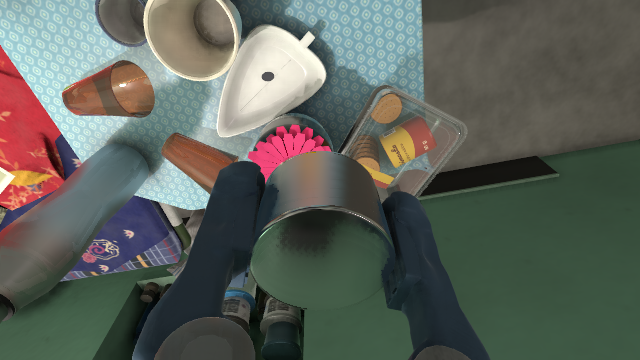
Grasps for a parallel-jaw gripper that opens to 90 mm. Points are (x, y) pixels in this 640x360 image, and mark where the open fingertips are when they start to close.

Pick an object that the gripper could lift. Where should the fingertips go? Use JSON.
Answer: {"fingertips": [[84, 66], [117, 120]]}

